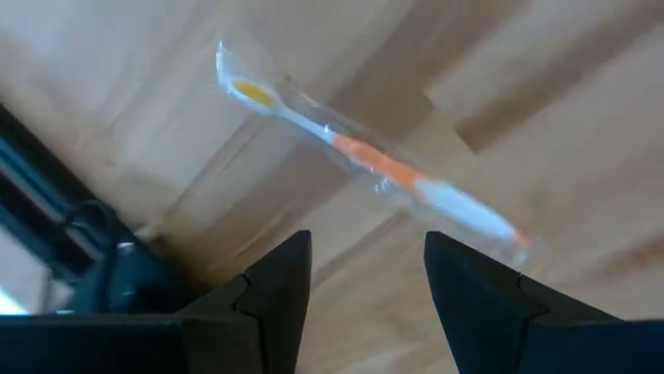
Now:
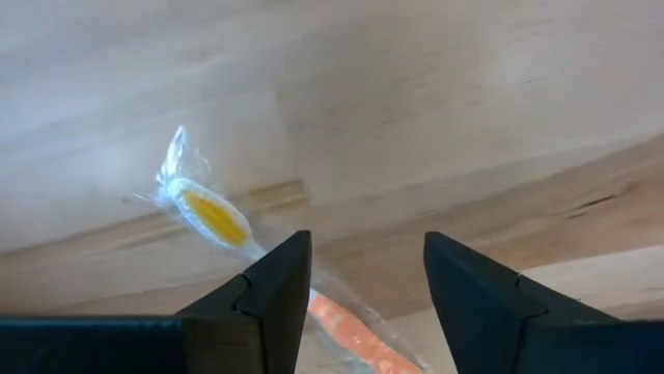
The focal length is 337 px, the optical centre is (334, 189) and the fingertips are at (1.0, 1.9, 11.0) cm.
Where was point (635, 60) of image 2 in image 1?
out of view
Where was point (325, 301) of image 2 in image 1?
[342, 138]
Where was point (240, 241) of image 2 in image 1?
[268, 102]
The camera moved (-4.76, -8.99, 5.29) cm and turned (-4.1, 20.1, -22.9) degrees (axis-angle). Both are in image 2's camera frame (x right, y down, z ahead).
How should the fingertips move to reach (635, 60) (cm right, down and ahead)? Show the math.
In image 1: out of view, so can't triangulate
Depth by eye ≈ 9.6 cm
Right of the camera = (x − centre x) × depth / focal length = (635 − 334) × 9.6 / 337 = 8.6 cm
Down from the camera = (y − centre y) × depth / focal length = (60 − 189) × 9.6 / 337 = -3.7 cm
From the fingertips = (right, down, depth) − fingertips = (8.6, -3.7, 9.6) − (1.0, 1.9, 11.0) = (7.6, -5.6, -1.4) cm
Is that point where the fingertips would close? no
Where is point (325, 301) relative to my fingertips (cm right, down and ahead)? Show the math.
In image 1: (342, 138)
Lens distortion: small
Corrected for the turn = (342, 138) rotated by (4.1, -20.1, 22.9) degrees = (248, 94)
Shift in y = 94 − 301 = -207 px
Pixels from centre = 94 − 189 = -95 px
Depth = (focal length × move down − pixels from centre × move ahead) / shift = (337 × (-8.99) − (-95) × 5.29) / (-207) = (-3029.63 − (-502.55)) / (-207) = -2527.08 / (-207) = 12.2 cm
Right of the camera = (x − centre x) × depth / focal length = (325 − 334) × 12.2 / 337 = -0.3 cm
Down from the camera = (y − centre y) × depth / focal length = (301 − 189) × 12.2 / 337 = 4.1 cm
From the fingertips = (right, down, depth) − fingertips = (-0.3, 4.1, 12.2) − (1.0, 1.9, 11.0) = (-1.3, 2.2, 1.2) cm
Is that point where the fingertips would close? no
